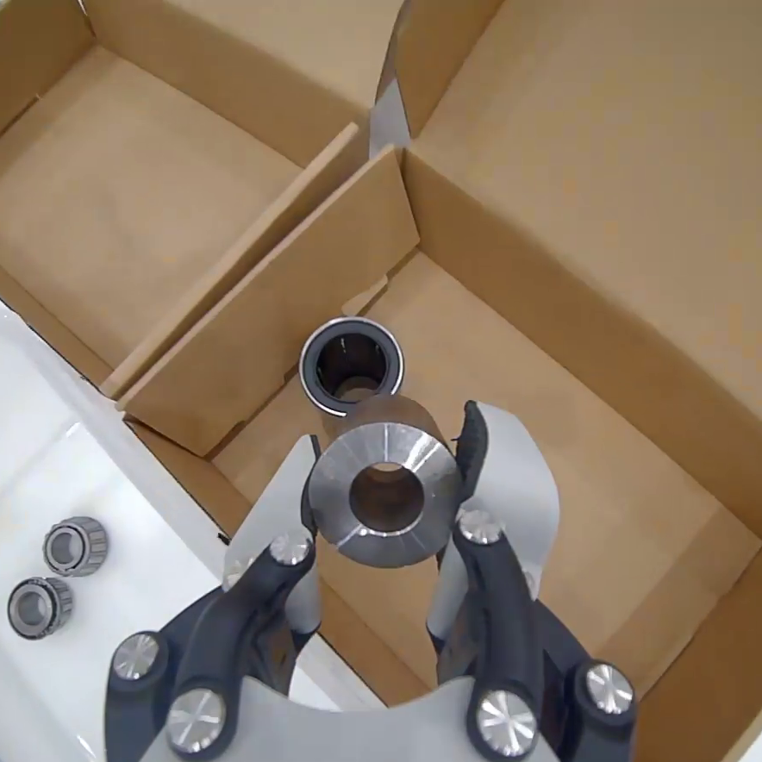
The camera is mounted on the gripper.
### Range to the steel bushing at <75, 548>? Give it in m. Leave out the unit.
0.253

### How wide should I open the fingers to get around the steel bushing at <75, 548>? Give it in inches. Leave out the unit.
1.5

